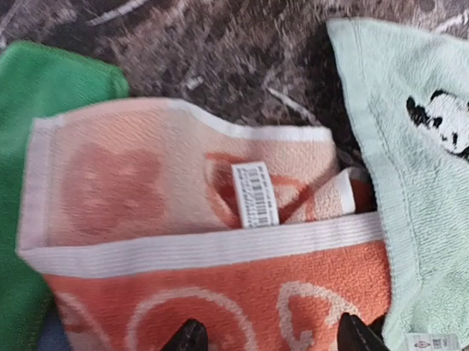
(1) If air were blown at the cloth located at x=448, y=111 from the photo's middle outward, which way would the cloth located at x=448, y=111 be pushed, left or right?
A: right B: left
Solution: A: right
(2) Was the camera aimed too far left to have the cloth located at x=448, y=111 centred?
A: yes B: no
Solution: A: yes
